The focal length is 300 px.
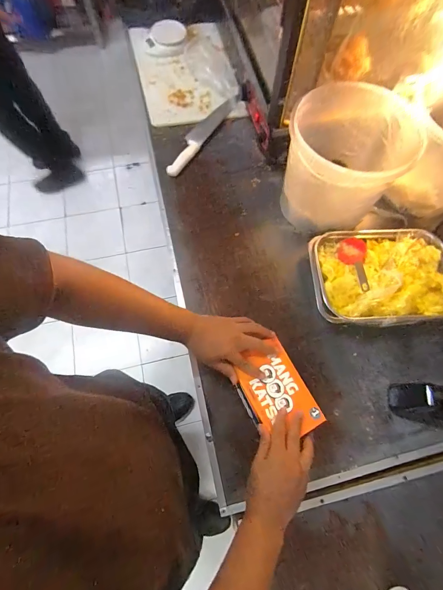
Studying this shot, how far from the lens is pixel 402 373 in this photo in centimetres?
60.6

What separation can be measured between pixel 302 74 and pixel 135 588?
2.869 feet

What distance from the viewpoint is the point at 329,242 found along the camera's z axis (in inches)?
26.76

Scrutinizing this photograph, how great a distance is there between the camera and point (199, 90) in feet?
2.843

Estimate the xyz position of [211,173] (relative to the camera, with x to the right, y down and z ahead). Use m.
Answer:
(-0.026, -0.320, 0.779)

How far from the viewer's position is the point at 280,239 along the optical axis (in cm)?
72.9

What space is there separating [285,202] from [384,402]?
1.603ft

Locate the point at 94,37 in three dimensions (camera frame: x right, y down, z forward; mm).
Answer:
(-829, -1682, 1932)

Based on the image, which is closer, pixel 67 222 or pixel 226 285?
pixel 226 285

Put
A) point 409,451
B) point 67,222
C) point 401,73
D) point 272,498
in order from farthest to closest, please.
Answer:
point 67,222, point 401,73, point 409,451, point 272,498

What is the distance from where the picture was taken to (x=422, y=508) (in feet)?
1.699

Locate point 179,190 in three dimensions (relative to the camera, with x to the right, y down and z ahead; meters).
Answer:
(-0.107, -0.267, 0.755)

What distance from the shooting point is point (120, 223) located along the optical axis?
1665 mm

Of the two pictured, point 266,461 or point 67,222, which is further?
point 67,222

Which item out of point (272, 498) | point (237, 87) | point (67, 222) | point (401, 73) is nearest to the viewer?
point (272, 498)

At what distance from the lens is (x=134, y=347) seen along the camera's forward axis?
1.394m

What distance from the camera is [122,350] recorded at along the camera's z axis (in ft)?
4.511

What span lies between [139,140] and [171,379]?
5.766ft

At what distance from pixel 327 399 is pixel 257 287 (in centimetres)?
27.5

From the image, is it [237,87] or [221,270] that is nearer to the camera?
[221,270]

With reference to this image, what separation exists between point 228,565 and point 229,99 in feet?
3.357

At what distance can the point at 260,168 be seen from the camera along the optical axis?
2.614 feet

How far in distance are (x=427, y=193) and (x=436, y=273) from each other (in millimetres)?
196
